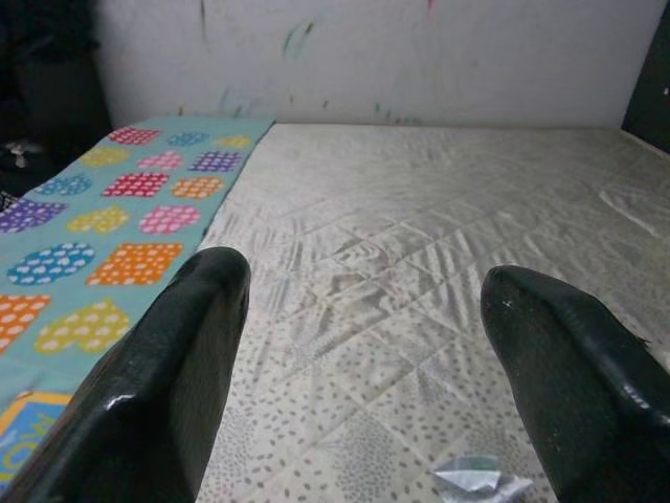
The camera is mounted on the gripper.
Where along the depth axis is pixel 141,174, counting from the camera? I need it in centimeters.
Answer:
106.4 centimeters or so.
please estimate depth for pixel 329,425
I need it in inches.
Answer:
That's 19.0 inches.
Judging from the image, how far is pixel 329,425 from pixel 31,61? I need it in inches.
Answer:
I'd say 46.6 inches.
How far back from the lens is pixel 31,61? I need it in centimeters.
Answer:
It's about 107.2 centimeters away.
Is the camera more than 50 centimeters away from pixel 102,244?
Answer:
yes
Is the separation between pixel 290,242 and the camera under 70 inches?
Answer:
yes
